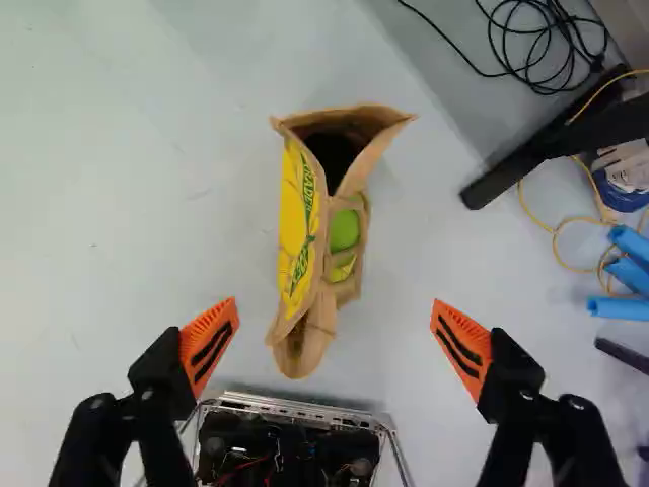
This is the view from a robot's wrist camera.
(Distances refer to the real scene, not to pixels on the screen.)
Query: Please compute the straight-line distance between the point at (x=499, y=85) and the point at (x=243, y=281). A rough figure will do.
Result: 884 millimeters.
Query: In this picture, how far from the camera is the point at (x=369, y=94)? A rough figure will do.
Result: 634 millimeters.
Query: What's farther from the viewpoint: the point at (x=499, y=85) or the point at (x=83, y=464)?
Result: The point at (x=499, y=85).
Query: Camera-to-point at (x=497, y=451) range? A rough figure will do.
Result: 83 millimeters.
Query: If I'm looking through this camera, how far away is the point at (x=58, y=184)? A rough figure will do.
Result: 632 millimeters.
